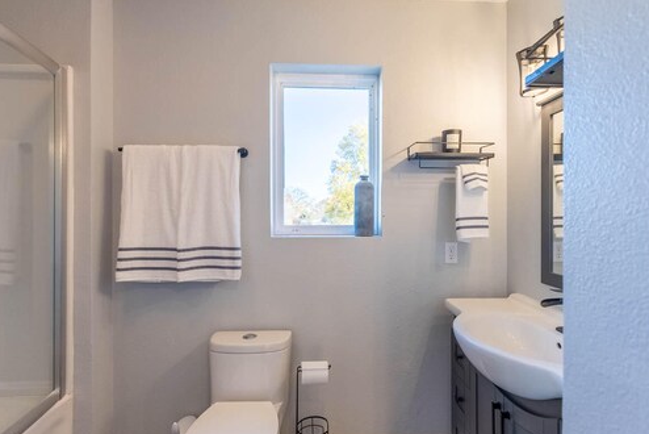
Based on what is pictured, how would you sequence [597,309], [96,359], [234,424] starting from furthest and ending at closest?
[96,359], [234,424], [597,309]

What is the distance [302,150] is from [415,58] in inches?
29.8

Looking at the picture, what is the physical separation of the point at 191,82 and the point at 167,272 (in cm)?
94

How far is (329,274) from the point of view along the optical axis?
1985mm

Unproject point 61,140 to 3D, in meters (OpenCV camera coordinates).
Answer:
(-1.15, -0.34, 1.78)

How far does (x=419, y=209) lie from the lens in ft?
6.51

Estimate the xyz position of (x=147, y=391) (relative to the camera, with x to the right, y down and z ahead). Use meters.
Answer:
(-0.87, 0.86, 1.97)

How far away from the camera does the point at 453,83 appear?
1.98m

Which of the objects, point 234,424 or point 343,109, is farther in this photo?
point 343,109

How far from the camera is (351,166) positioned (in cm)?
213

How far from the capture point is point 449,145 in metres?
1.89

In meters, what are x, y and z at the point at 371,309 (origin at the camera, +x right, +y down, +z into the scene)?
(0.24, 0.47, 1.99)

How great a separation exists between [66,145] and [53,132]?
72 mm

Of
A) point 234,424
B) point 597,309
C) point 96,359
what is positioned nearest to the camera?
point 597,309

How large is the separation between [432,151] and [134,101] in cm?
151

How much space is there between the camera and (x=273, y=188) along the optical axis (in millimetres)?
2099

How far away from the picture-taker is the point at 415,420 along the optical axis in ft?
6.53

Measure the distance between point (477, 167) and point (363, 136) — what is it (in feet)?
2.07

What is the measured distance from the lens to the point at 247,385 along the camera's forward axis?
1765 mm

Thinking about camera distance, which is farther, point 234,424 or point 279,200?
point 279,200

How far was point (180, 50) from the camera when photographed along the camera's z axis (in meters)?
1.98

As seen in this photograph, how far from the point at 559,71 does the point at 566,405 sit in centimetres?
114

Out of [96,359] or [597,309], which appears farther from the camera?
[96,359]
